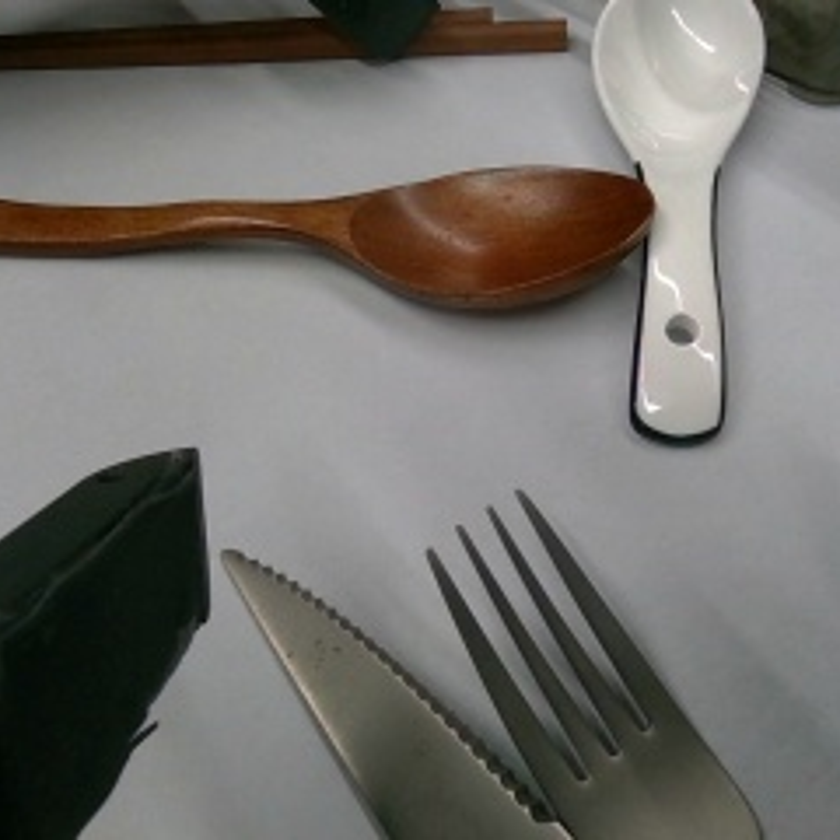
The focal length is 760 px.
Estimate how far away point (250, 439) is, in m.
0.149
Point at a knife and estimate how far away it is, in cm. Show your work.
Position in the image: (435, 792)
Edge pixels: (337, 756), (412, 678)
Size in pixels = sqrt((412 - 337)**2 + (756 - 678)**2) = 108 px
Physical size ~ 1.5 cm
Distance = focal length * physical size / size in pixels = 760 * 1.5 / 108 = 10.6 cm
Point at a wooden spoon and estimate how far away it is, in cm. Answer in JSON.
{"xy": [491, 236], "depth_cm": 15.8}
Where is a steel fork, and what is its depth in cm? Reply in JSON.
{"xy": [635, 782], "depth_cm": 10.7}
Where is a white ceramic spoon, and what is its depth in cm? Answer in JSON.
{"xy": [677, 47], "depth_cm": 19.3}
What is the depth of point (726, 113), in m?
0.184
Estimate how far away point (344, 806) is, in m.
0.110
